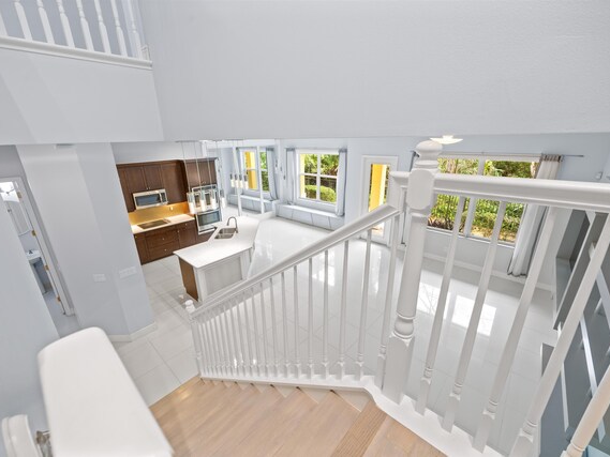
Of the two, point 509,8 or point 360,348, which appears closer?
point 509,8

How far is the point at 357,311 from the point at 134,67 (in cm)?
407

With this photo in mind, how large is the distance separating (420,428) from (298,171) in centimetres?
796

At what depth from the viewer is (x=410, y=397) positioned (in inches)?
53.2

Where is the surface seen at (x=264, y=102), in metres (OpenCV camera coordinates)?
(-0.26, -0.80, 1.67)

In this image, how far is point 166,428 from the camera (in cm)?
223

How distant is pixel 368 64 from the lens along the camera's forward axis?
1.25m

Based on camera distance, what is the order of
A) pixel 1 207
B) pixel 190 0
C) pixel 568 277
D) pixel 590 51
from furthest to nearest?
pixel 568 277
pixel 190 0
pixel 1 207
pixel 590 51

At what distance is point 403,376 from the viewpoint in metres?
1.24

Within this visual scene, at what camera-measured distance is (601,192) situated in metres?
0.66

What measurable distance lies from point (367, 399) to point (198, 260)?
3.73 metres

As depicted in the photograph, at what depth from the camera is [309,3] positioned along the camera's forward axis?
4.38 ft

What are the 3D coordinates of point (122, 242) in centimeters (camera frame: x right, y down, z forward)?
(-240, 18, 345)

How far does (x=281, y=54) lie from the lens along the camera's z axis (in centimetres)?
151

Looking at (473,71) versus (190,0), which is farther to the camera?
(190,0)

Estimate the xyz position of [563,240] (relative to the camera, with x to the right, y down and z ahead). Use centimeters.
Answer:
(381, 17, 399)

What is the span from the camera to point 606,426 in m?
1.04

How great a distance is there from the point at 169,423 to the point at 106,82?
2.89 meters

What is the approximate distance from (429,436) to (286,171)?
8.25 m

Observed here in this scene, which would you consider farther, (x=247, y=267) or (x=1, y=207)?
(x=247, y=267)

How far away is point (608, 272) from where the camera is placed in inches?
84.3

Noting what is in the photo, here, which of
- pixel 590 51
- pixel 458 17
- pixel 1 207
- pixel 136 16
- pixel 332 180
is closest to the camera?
pixel 590 51

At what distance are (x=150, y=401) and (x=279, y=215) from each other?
7002 millimetres
